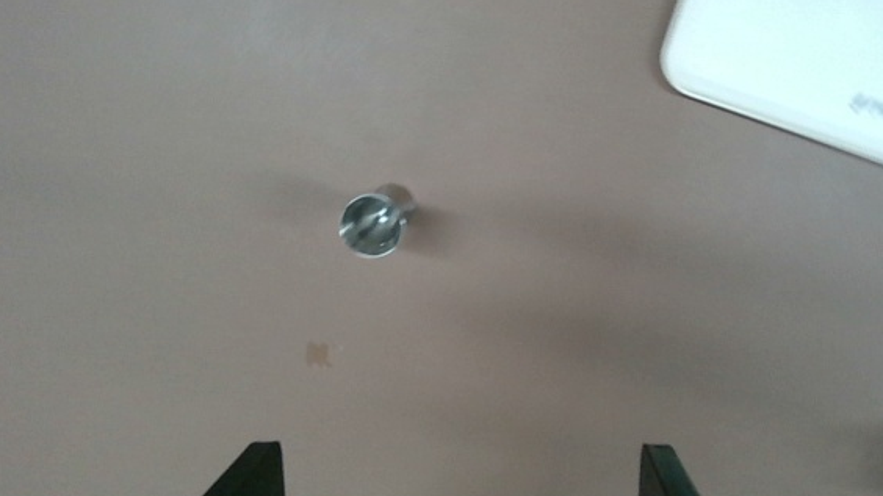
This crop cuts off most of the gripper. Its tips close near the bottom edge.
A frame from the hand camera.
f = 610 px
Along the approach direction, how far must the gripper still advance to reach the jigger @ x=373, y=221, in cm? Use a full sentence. To be level with the jigger @ x=373, y=221, the gripper must still advance 30.0cm.
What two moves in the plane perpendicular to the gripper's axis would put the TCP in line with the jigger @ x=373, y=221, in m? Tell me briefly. The gripper should go 0.085m to the left and 0.058m up.
